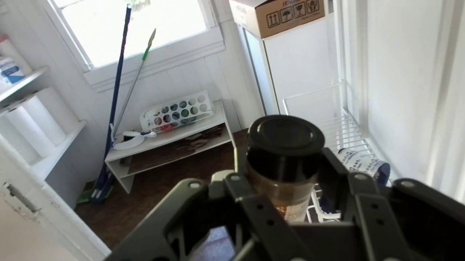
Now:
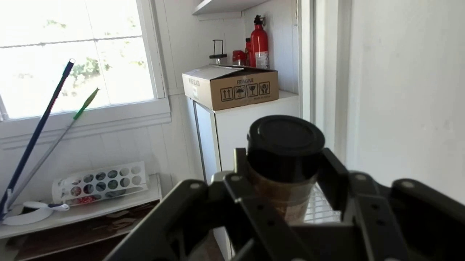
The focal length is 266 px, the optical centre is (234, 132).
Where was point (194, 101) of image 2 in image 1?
[244, 28]
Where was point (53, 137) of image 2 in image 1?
[131, 78]
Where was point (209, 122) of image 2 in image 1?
[259, 50]
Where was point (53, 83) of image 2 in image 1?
[118, 32]
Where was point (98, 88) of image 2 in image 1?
[155, 28]
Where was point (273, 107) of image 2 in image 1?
[323, 24]
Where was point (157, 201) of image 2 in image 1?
[223, 123]
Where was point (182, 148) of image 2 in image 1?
[239, 74]
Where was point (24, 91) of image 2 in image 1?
[98, 40]
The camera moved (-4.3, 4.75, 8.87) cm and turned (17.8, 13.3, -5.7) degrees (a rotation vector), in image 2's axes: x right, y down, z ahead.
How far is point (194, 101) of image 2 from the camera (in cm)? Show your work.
Same point in image 1: (244, 28)
Lens distortion: small
Corrected for the turn = (244, 28) rotated by (-17.8, -13.3, 5.7) degrees = (188, 113)
Parallax in y = 113 - 101 = 12 px
Pixels from centre = 113 - 132 = -19 px
Depth = (focal length * move down - pixels from centre * move ahead) / parallax = (266 * 4.75 - (-19) * 8.87) / 12 = (1263.5 - (-168.53)) / 12 = 1432.03 / 12 = 119.3 cm
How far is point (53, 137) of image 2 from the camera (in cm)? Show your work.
Same point in image 1: (131, 78)
Lens distortion: small
Corrected for the turn = (131, 78) rotated by (-17.8, -13.3, 5.7) degrees = (57, 146)
Parallax in y = 146 - 137 = 9 px, too small to triangulate
Depth by eye: about 132.4 cm
